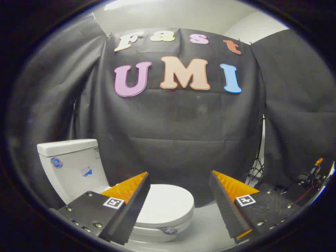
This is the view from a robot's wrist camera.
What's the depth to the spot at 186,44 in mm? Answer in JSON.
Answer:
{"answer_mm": 774}
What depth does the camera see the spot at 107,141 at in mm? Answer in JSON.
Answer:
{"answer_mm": 787}
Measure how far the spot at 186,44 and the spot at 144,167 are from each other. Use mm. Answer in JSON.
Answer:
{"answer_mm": 1227}
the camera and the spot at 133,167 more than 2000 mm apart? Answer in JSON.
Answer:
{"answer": false}
